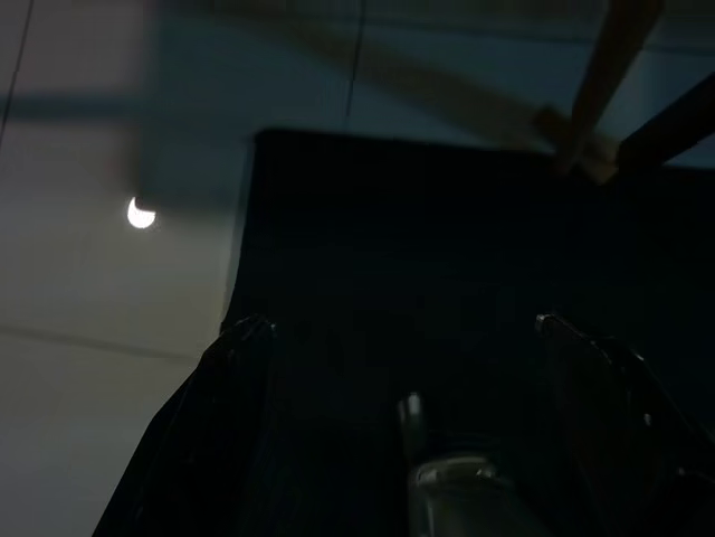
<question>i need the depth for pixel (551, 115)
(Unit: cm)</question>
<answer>Approximately 72.6 cm.</answer>
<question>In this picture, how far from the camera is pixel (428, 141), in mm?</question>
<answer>Maybe 738 mm.</answer>
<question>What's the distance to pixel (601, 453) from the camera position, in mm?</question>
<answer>81 mm or so.</answer>
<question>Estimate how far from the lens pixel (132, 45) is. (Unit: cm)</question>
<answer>80.9 cm.</answer>
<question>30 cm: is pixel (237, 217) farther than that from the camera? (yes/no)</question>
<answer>Yes</answer>
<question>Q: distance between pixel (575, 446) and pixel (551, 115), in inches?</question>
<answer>That's roughly 29.1 in.</answer>
